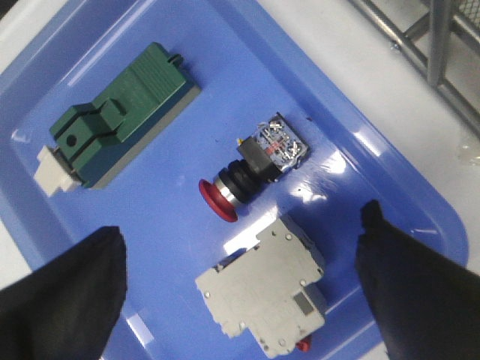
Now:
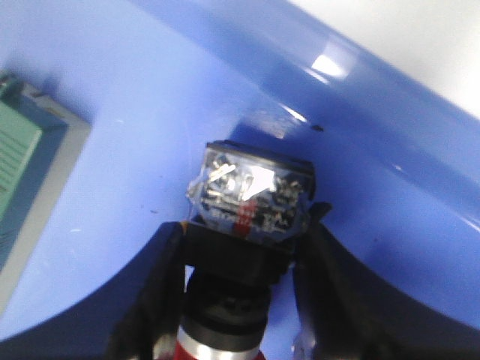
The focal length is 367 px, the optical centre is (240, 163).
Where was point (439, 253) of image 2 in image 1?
[351, 196]
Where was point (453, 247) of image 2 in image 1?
[359, 195]
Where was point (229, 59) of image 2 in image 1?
[277, 76]
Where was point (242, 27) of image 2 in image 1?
[286, 61]
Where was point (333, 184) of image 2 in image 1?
[309, 149]
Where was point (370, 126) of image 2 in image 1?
[330, 119]
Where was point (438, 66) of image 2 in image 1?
[374, 106]
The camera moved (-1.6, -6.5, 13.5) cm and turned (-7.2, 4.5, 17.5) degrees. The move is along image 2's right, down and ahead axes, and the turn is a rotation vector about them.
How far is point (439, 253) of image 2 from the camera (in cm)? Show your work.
In image 1: (351, 196)
Lens distortion: small
Without the rotation = (351, 196) rotated by (7.2, -4.5, -17.5) degrees = (319, 120)
Shift in y = 120 - 253 = -133 px
Pixels from centre = 120 - 163 = -43 px
Depth = (focal length * move down - pixels from centre * move ahead) / shift = (367 * (-6.5) - (-43) * 13.5) / (-133) = (-2385.5 - (-580.5)) / (-133) = -1805 / (-133) = 13.6 cm
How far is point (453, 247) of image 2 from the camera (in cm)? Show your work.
In image 1: (359, 195)
Lens distortion: small
Without the rotation = (359, 195) rotated by (7.2, -4.5, -17.5) degrees = (326, 117)
Shift in y = 117 - 247 = -130 px
Pixels from centre = 117 - 163 = -46 px
Depth = (focal length * move down - pixels from centre * move ahead) / shift = (367 * (-6.5) - (-46) * 13.5) / (-130) = (-2385.5 - (-621)) / (-130) = -1764.5 / (-130) = 13.6 cm
